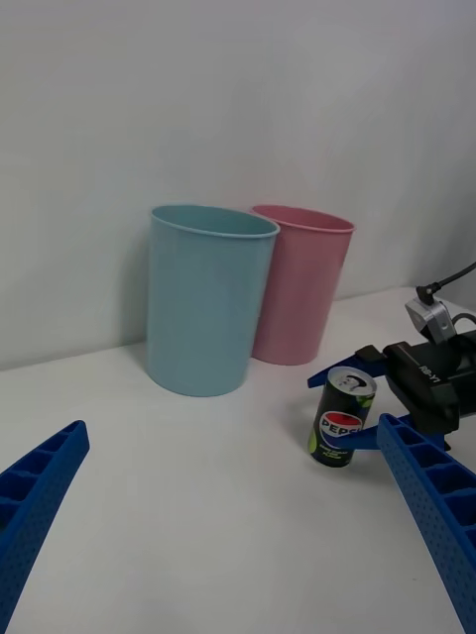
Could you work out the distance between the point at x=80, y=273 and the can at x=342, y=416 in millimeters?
Roughly 370 millimeters.

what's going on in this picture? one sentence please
a robot gripper with blue fingers is reaching around a small drink can on a white surface, with two bins standing against the wall behind it.

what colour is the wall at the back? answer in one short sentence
the wall is a greyish white.

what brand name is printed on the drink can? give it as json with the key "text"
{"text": "pepsi"}

